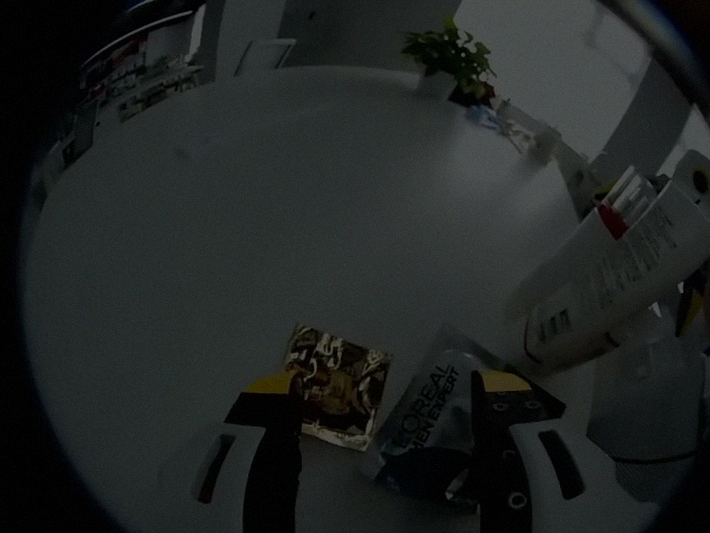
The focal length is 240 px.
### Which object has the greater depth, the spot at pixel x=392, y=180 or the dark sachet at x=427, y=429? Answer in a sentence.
Between the dark sachet at x=427, y=429 and the spot at pixel x=392, y=180, the one that lies farther from the camera is the spot at pixel x=392, y=180.

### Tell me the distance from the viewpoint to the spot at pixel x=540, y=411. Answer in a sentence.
The camera depth at the spot at pixel x=540, y=411 is 6.2 centimeters.

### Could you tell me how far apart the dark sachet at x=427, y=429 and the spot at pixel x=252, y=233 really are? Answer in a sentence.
The 3D distance between the dark sachet at x=427, y=429 and the spot at pixel x=252, y=233 comes to 18.6 centimeters.

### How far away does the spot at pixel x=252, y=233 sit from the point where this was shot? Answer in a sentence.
The camera sees the spot at pixel x=252, y=233 at a depth of 16.5 centimeters.

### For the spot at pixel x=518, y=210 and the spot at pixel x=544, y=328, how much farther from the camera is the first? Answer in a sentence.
How much farther the spot at pixel x=518, y=210 is than the spot at pixel x=544, y=328 from the camera: 18.8 centimeters.

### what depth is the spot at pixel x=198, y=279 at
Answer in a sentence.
The camera depth at the spot at pixel x=198, y=279 is 13.2 centimeters.

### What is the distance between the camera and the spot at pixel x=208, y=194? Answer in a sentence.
In this image, the depth of the spot at pixel x=208, y=194 is roughly 17.4 centimeters.

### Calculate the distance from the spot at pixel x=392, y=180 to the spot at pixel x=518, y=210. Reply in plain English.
Straight-line distance, the spot at pixel x=392, y=180 to the spot at pixel x=518, y=210: 21.1 centimeters.

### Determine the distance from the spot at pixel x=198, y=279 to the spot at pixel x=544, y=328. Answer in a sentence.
From the spot at pixel x=198, y=279 to the spot at pixel x=544, y=328 it is 23.8 centimeters.

